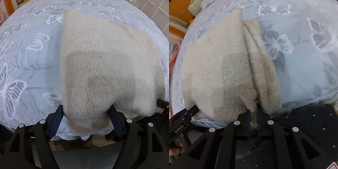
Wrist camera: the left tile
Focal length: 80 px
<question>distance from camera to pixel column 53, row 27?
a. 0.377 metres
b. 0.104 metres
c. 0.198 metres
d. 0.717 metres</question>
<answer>c</answer>
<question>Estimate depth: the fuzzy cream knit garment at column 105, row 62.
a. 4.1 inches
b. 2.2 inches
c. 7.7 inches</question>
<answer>a</answer>
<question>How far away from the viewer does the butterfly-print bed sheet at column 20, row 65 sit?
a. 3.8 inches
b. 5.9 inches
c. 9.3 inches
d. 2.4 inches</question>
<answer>b</answer>
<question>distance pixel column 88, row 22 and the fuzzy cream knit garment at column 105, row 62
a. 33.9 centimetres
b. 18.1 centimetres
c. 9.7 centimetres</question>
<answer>c</answer>
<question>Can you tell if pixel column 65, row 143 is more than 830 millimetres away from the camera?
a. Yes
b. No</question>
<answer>b</answer>
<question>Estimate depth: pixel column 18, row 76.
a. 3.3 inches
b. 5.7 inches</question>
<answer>b</answer>
